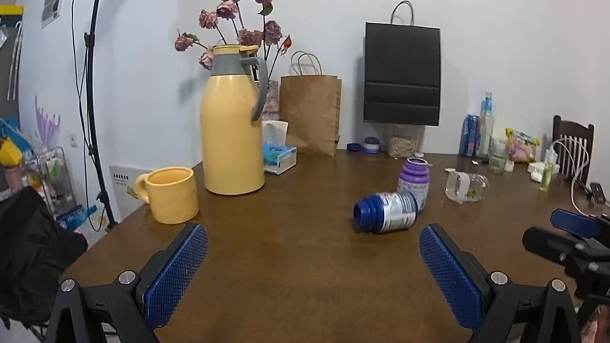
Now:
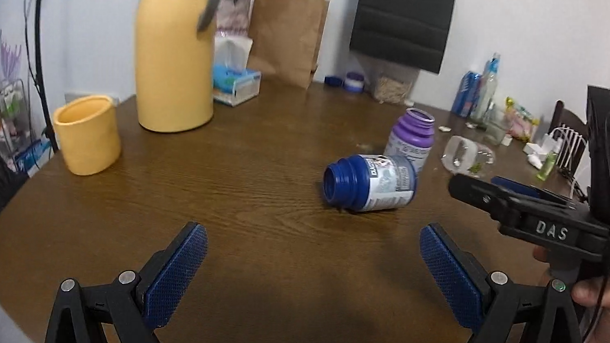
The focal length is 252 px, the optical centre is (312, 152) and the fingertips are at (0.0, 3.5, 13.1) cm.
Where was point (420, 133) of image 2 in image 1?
[419, 173]
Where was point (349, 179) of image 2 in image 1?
[370, 210]
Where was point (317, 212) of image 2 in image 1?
[349, 238]
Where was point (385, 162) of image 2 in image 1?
[393, 195]
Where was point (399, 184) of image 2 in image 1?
[404, 209]
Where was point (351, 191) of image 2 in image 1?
[372, 217]
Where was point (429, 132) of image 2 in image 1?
[426, 172]
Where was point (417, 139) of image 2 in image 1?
[417, 178]
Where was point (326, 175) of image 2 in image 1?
[354, 211]
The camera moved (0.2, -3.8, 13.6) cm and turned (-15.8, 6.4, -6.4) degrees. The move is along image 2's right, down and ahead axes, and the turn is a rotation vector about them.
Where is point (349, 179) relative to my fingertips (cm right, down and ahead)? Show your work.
Match in image 1: (370, 210)
Lens distortion: too large to triangulate
Depth by eye ≈ 25.2 cm
Right of the camera = (x − centre x) × depth / focal length = (349 − 312) × 25.2 / 252 = 3.7 cm
Down from the camera = (y − centre y) × depth / focal length = (179 − 152) × 25.2 / 252 = 2.7 cm
Offset = (right, down, depth) − fingertips = (3.7, 2.7, 25.2) − (0.0, 3.5, 13.1) = (3.7, -0.8, 12.1) cm
Is that point where the fingertips would close? no
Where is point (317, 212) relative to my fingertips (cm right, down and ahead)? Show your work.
Match in image 1: (349, 238)
Lens distortion: too large to triangulate
Depth by eye ≈ 27.3 cm
Right of the camera ≈ 0.5 cm
Down from the camera ≈ 6.7 cm
Offset = (right, down, depth) − fingertips = (0.5, 6.7, 27.3) − (0.0, 3.5, 13.1) = (0.5, 3.2, 14.2) cm
Is that point where the fingertips would close? no
